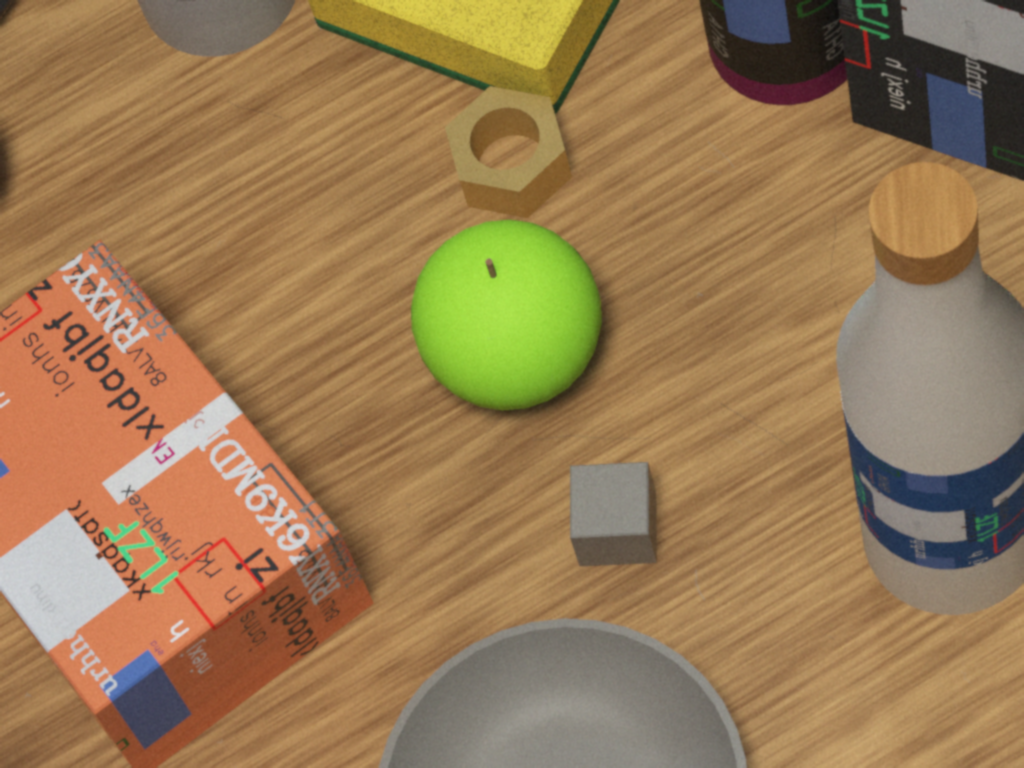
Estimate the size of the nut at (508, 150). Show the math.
Real span ≈ 4.8 cm
Opposite edges: (490, 87), (527, 217)
Span in the image = √((527 − 490)² + (217 − 87)²) = 135 px
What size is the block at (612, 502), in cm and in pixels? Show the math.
Real span ≈ 3.4 cm
Opposite edges: (611, 464), (614, 564)
Span in the image = √((614 − 611)² + (564 − 464)²) = 100 px
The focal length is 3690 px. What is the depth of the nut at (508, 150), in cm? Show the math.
Depth = focal length × real span ÷ span in the image = 3690 × 4.8 ÷ 135 = 131.2 cm
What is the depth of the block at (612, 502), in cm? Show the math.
Depth = focal length × real span ÷ span in the image = 3690 × 3.4 ÷ 100 = 125.5 cm
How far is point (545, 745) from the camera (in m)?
1.216
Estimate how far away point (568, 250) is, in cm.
124.5
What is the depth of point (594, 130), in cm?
131.6
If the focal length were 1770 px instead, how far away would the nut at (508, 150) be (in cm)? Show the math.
Depth = focal length × real span ÷ span in the image = 1770 × 4.8 ÷ 135 = 62.9 cm
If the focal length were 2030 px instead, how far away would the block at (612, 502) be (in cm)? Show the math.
Depth = focal length × real span ÷ span in the image = 2030 × 3.4 ÷ 100 = 69.0 cm
